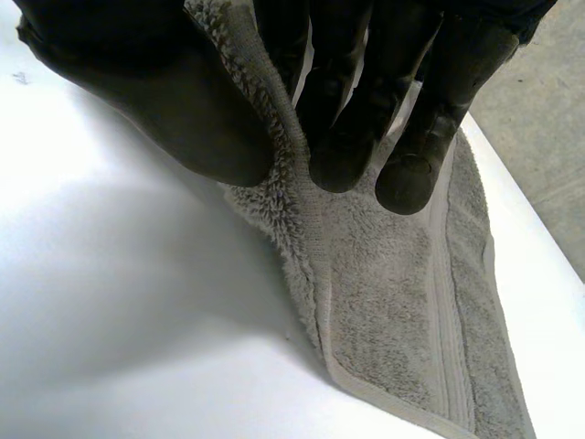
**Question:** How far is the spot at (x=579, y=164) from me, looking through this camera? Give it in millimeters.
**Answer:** 589 millimeters

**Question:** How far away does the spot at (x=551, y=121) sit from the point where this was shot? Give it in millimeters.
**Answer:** 624 millimeters

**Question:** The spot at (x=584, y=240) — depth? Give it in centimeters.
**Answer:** 57.8 centimeters

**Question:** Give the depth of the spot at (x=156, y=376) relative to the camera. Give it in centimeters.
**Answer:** 13.7 centimeters

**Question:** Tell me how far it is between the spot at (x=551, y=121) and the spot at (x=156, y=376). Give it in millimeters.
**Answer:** 741 millimeters

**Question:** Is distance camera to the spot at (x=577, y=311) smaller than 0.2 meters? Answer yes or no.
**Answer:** no

